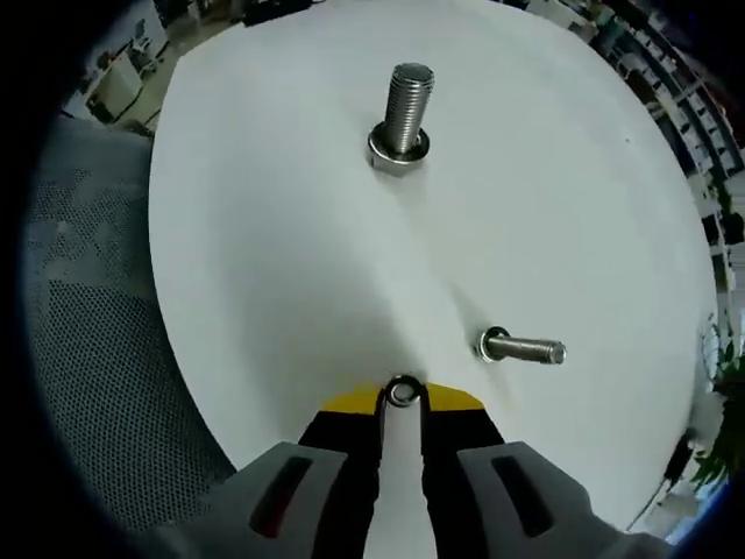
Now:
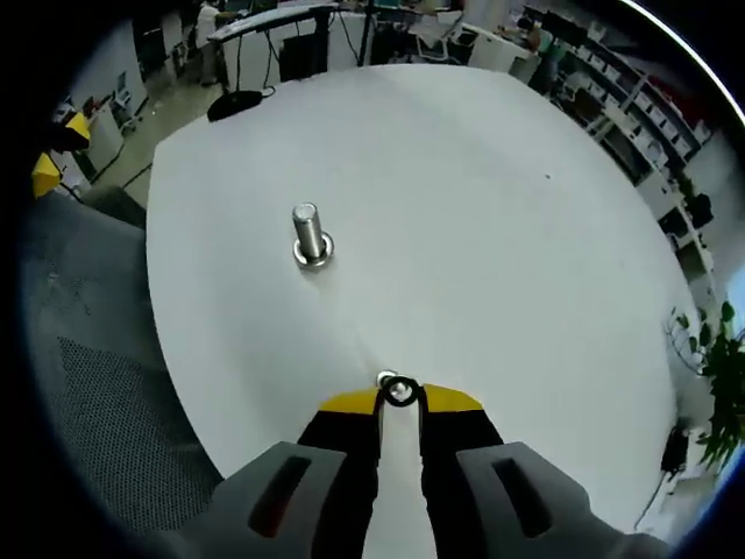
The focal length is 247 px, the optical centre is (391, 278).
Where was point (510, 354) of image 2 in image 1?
[601, 321]
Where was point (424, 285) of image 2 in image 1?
[531, 219]
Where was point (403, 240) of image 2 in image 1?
[505, 159]
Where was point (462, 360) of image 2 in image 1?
[564, 321]
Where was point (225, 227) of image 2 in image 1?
[259, 117]
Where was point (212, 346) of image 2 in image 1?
[223, 276]
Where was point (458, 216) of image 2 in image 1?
[556, 150]
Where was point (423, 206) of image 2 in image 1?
[521, 129]
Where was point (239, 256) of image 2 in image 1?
[277, 149]
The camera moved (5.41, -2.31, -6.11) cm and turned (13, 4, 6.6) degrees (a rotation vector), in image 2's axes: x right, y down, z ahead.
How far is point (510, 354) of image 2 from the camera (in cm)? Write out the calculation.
Same point in image 1: (601, 321)
Lens distortion: too large to triangulate
Estimated depth ≈ 21.0 cm
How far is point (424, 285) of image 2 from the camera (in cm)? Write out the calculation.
Same point in image 1: (531, 219)
Lens distortion: too large to triangulate
Estimated depth ≈ 22.4 cm
